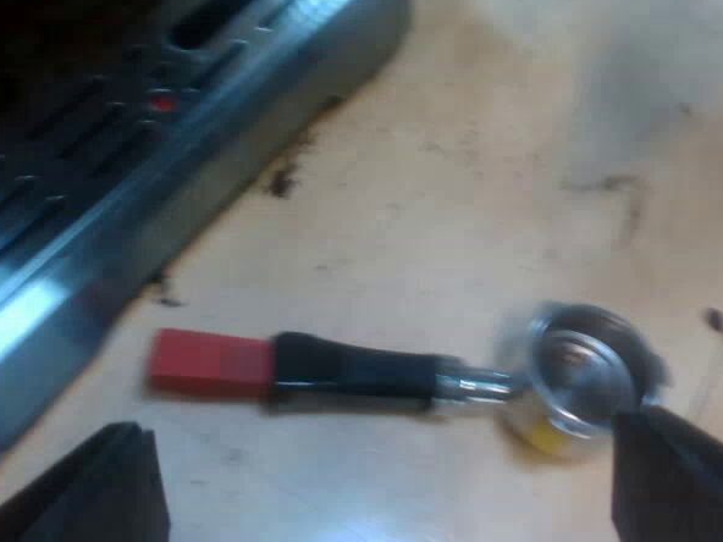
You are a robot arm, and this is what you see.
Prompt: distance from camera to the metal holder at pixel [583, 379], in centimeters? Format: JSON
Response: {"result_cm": 31.7}

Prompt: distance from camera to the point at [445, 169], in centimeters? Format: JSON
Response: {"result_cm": 39.3}

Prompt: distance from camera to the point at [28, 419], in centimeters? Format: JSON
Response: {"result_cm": 28.4}

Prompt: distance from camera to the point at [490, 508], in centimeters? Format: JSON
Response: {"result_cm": 30.5}

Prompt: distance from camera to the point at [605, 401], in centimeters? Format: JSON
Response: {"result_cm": 31.3}

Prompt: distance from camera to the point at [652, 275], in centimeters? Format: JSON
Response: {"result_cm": 37.5}

